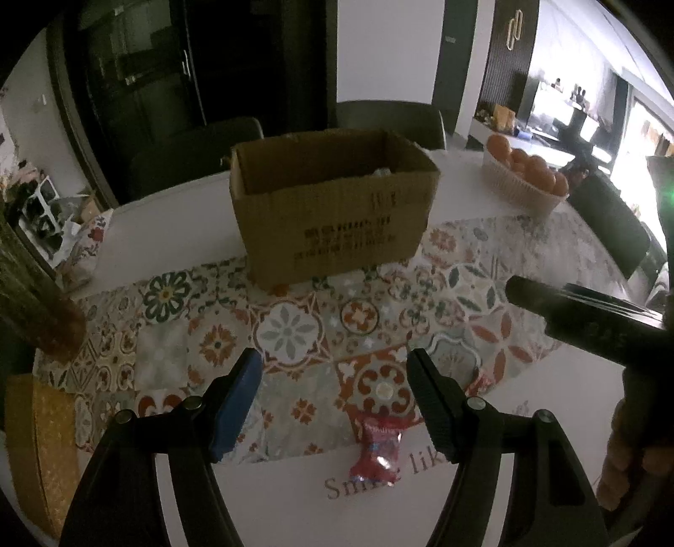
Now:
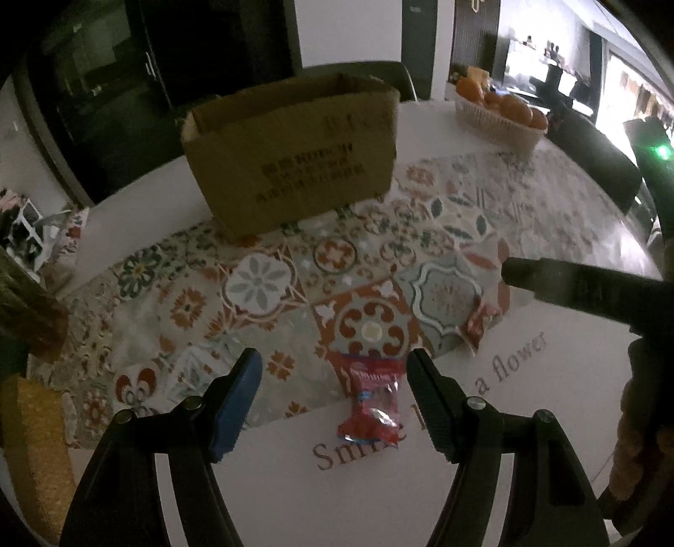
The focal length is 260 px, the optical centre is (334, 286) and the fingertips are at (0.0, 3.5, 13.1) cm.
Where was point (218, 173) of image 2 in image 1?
[264, 231]
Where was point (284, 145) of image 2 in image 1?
[329, 214]
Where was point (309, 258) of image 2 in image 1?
[336, 317]
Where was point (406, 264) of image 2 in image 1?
[420, 332]
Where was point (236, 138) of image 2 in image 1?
[285, 203]
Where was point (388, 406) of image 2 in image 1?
[390, 454]
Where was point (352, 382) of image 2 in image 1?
[364, 433]
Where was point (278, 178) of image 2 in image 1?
[318, 241]
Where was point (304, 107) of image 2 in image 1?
[354, 182]
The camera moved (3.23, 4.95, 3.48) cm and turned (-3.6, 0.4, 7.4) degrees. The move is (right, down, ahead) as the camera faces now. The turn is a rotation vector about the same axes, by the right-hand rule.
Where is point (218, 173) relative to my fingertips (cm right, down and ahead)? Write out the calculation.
In image 1: (264, 231)
Lens distortion: too large to triangulate
Depth ≈ 22.5 cm
Right of the camera ≈ -11.7 cm
Down from the camera ≈ -11.4 cm
From the fingertips = (right, down, depth) − fingertips = (-11.7, -11.4, 22.5) − (0.0, 3.5, 13.1) = (-11.7, -14.9, 9.4) cm
Between the fingers? no
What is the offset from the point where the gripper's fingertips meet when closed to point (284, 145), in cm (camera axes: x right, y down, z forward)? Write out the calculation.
In image 1: (329, 214)
Lens distortion: too large to triangulate
Depth ≈ 23.0 cm
Right of the camera ≈ -5.0 cm
Down from the camera ≈ -14.2 cm
From the fingertips = (right, down, depth) − fingertips = (-5.0, -14.2, 23.0) − (0.0, 3.5, 13.1) = (-5.0, -17.7, 9.9) cm
Between the fingers? no
